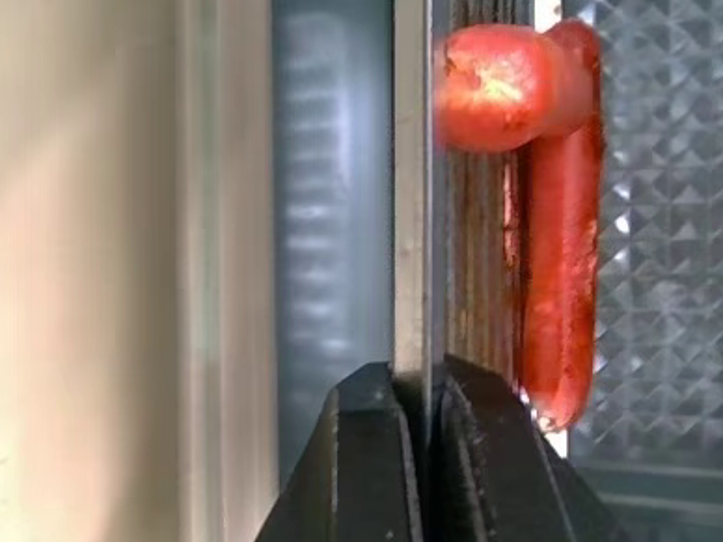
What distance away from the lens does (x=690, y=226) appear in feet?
1.089

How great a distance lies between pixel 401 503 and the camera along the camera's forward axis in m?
0.065

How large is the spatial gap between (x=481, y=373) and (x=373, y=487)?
0.072ft

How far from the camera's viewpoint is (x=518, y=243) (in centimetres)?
16.2

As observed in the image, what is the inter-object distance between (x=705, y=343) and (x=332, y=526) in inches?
12.11

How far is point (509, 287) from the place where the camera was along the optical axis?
0.511 feet

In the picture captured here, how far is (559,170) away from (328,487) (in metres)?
0.113

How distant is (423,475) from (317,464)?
0.014 metres

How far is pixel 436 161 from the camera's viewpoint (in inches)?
3.43

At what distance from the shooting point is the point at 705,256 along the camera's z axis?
0.329 meters

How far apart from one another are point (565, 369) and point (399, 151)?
0.305ft

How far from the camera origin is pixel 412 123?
3.37 inches

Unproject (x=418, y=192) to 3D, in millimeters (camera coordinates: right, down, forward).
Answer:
(6, -9, 86)

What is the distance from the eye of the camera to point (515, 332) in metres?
0.160

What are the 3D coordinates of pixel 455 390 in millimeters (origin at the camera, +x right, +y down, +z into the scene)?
(10, 13, 79)

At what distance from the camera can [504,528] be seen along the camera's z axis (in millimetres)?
61

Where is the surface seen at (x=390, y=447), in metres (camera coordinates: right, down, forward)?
(0.003, 0.017, 0.071)
